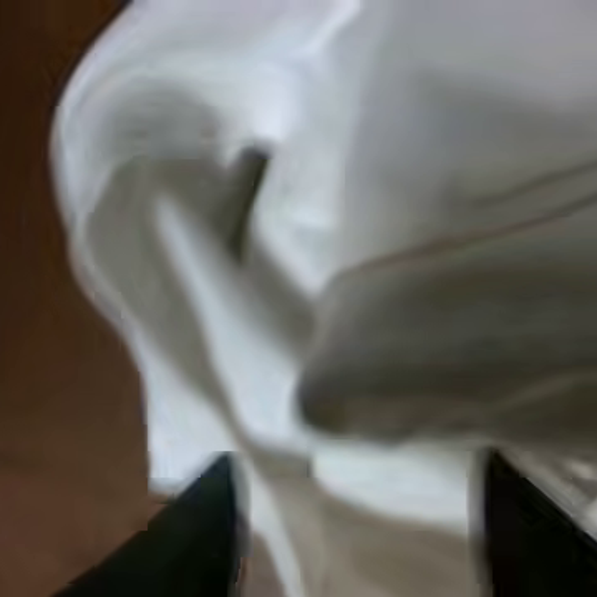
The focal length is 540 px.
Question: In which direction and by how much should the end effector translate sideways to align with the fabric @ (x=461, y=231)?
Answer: 3.2cm right

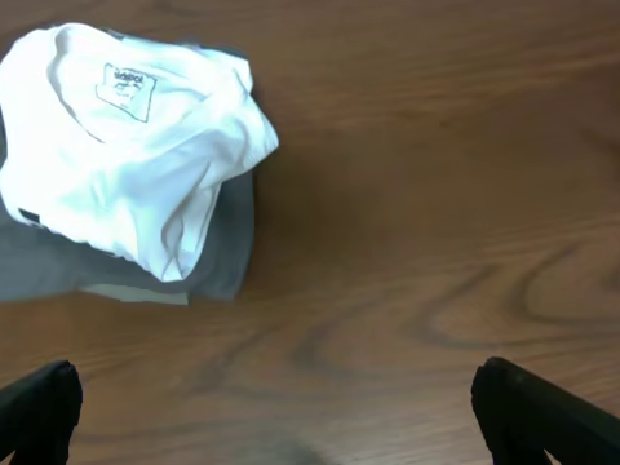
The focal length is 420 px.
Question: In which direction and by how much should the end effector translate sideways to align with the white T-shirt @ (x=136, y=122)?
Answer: 12.3cm left

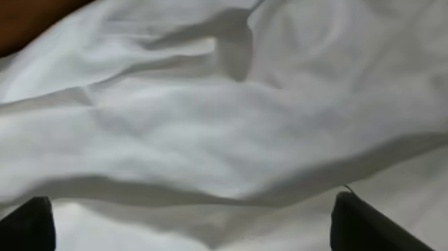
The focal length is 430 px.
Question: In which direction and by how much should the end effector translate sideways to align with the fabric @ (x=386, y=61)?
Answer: 9.6cm right

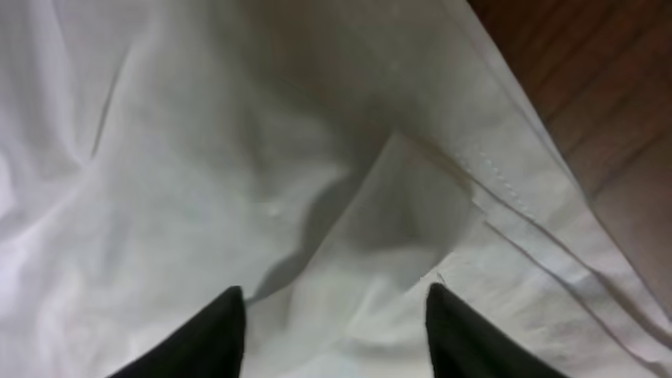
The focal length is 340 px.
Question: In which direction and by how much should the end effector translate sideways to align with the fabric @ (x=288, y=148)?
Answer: 1.4cm left

